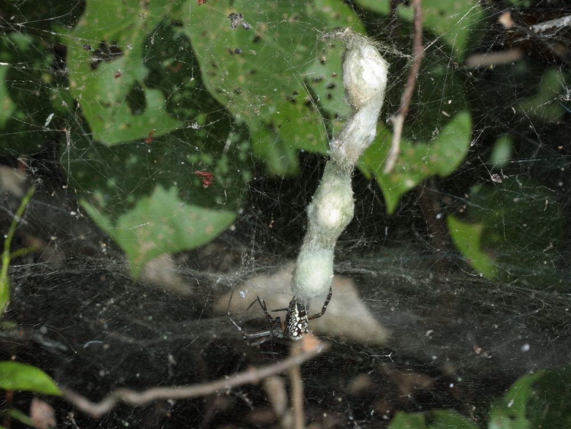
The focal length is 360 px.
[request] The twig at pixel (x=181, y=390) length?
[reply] 0.074 metres.
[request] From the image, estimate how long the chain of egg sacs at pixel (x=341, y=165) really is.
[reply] 0.057 metres.
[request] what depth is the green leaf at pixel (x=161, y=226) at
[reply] 0.093 metres.
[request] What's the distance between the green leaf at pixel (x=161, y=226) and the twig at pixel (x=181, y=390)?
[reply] 0.048 metres.
